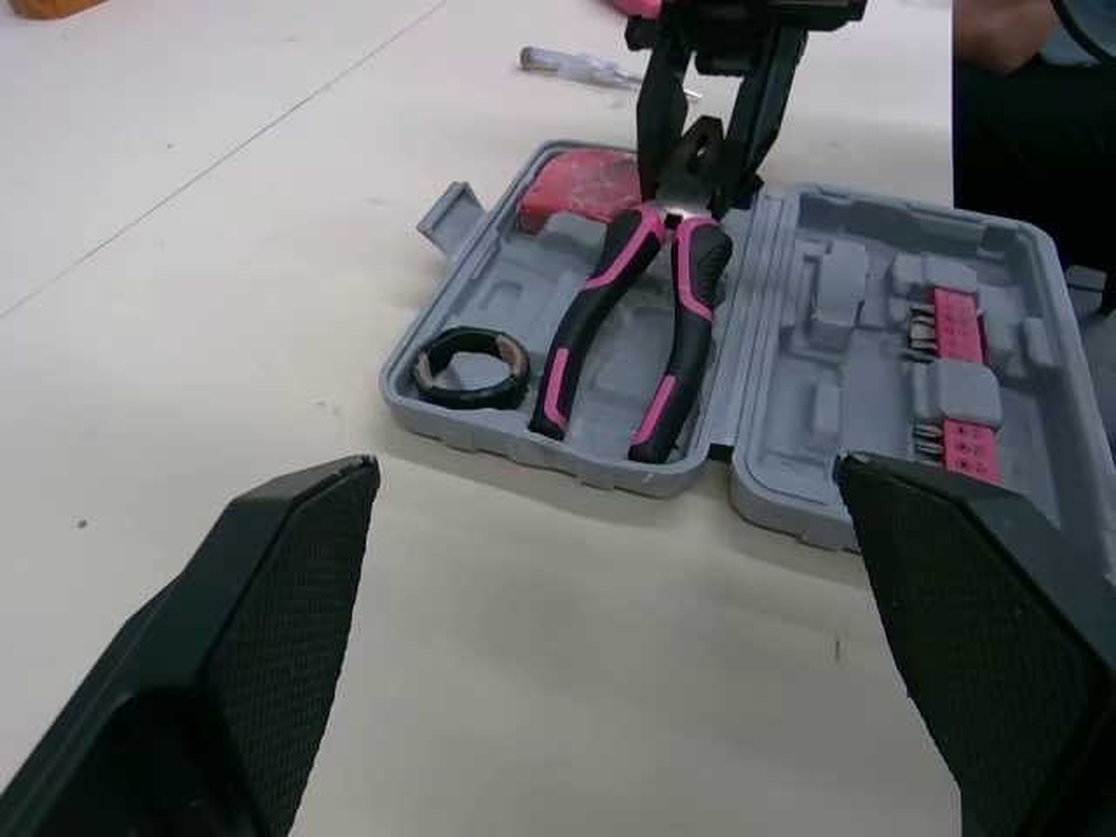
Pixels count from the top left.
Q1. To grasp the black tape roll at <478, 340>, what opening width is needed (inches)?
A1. 1.7 in

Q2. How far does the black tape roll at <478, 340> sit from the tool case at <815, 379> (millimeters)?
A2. 130 mm

